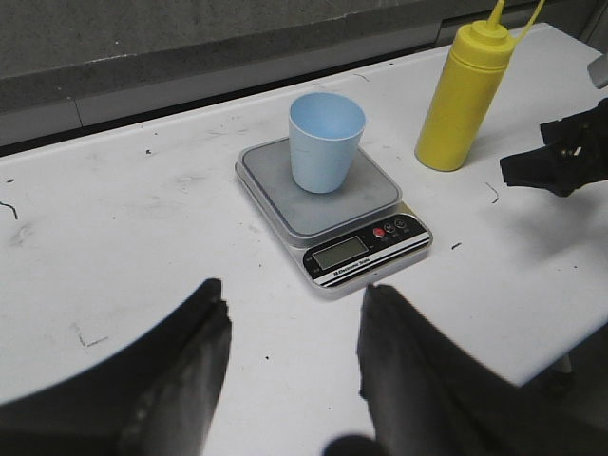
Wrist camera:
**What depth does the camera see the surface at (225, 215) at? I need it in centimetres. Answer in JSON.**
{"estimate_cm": 50.6}

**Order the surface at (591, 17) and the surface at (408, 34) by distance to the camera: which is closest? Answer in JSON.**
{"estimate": "surface at (408, 34)"}

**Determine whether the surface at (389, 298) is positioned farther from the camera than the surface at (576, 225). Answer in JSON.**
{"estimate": false}

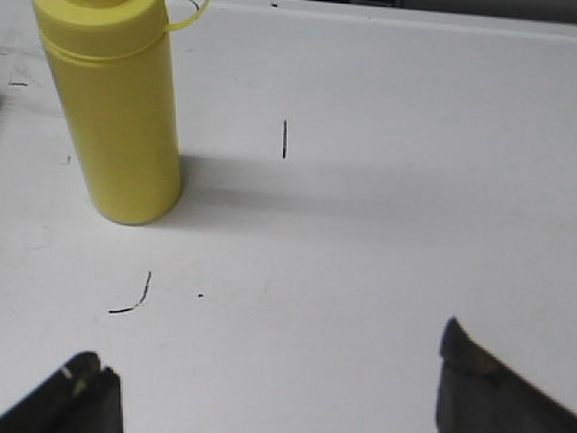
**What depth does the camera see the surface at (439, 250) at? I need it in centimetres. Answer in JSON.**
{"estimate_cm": 41.5}

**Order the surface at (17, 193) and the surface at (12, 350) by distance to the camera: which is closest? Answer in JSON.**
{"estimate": "surface at (12, 350)"}

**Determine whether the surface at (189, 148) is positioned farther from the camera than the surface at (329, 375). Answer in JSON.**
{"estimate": true}

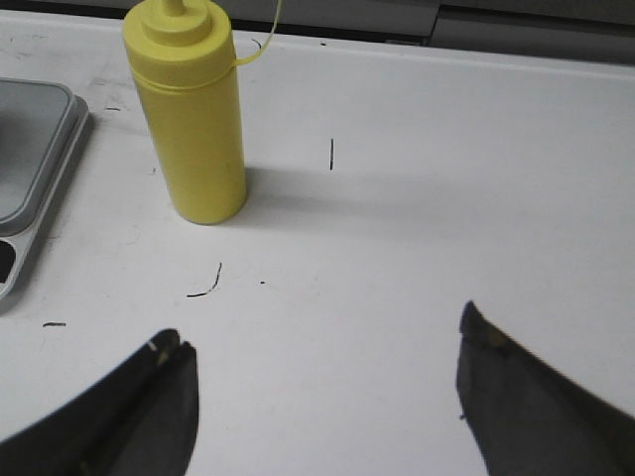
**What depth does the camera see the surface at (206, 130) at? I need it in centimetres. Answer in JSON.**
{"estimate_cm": 31.3}

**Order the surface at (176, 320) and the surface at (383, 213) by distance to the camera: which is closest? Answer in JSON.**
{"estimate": "surface at (176, 320)"}

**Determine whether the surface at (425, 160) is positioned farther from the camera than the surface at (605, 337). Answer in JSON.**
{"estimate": true}

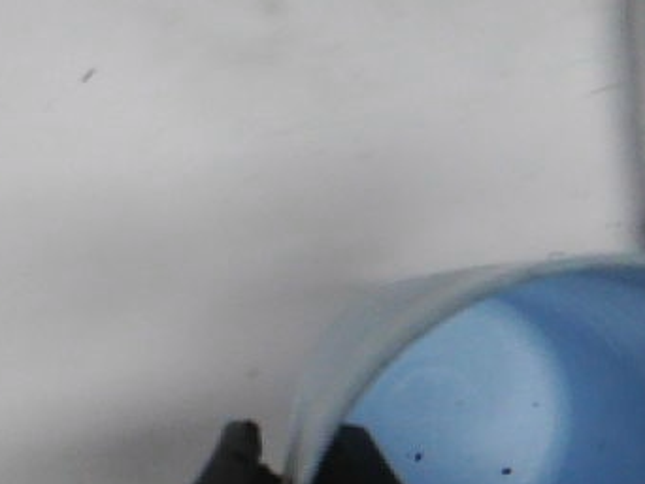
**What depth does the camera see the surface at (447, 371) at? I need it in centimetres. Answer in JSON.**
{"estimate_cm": 19.9}

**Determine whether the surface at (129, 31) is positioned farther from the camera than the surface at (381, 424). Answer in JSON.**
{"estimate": true}

